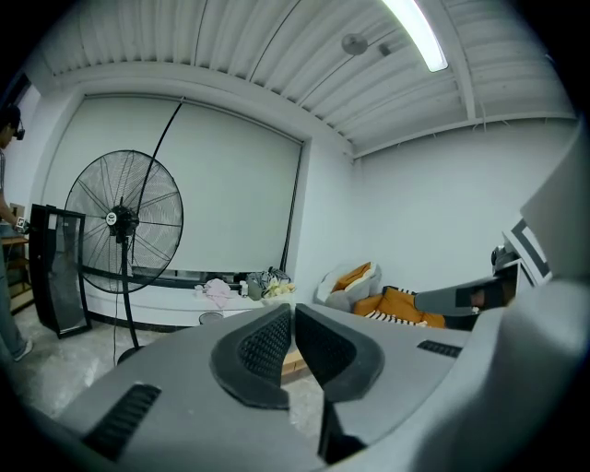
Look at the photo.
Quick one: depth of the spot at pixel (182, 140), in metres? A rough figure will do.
About 0.98 metres.
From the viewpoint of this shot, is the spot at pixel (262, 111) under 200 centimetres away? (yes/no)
Yes.
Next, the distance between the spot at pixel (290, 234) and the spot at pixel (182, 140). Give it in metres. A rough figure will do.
About 1.60 metres.
